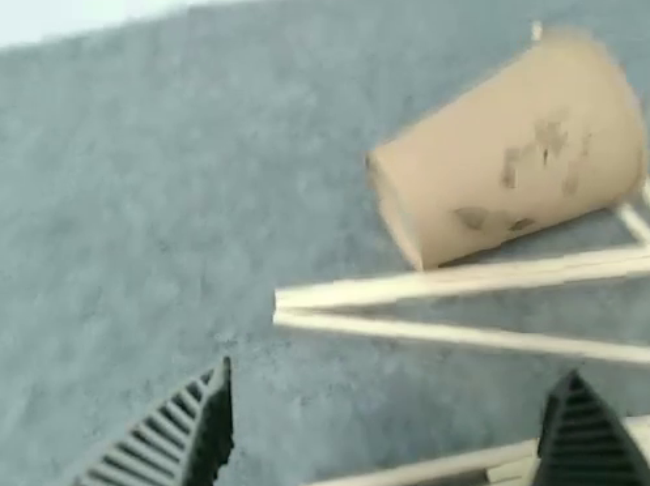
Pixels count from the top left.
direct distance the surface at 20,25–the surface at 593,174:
36.2 cm
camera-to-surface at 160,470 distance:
9.0 cm
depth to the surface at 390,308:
23.6 cm
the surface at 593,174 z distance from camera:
23.5 cm
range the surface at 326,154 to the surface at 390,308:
9.4 cm
